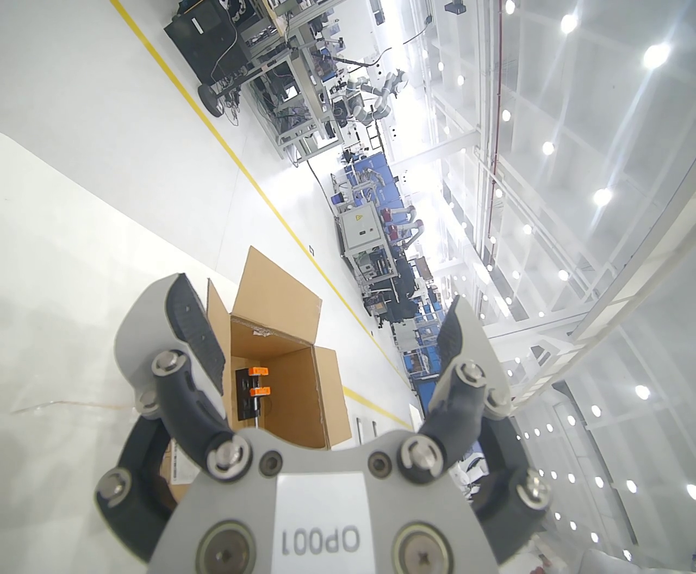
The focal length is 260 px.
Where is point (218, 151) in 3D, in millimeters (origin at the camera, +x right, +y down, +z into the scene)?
(-879, -1021, 2000)

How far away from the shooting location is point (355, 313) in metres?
4.512

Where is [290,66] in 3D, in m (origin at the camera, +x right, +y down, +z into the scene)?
(-0.434, -2.322, 2.691)

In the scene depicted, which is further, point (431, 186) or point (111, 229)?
point (431, 186)

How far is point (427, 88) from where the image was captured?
6.173 m

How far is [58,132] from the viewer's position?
0.909 metres

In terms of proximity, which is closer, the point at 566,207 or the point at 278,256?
the point at 278,256

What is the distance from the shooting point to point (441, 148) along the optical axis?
6.006 metres

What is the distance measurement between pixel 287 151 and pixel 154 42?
2283 mm

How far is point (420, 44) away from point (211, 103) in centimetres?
636.4

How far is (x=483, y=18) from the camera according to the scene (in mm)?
4046

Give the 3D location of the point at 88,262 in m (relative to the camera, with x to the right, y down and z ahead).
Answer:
(-0.370, -0.030, 0.379)

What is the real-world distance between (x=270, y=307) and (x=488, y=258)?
25.040 ft

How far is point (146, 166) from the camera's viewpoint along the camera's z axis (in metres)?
1.294

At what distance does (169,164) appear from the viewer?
1.458m

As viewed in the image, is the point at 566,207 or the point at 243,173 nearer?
the point at 243,173

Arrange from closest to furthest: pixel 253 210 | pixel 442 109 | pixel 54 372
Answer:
1. pixel 54 372
2. pixel 253 210
3. pixel 442 109

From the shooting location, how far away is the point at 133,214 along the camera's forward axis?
1.156 m

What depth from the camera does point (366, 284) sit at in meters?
5.430

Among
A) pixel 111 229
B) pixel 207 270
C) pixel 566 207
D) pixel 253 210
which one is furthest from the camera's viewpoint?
pixel 566 207

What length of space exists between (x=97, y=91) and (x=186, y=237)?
2.570 feet

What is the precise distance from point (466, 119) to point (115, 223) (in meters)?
7.466

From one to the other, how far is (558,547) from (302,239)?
32.329ft
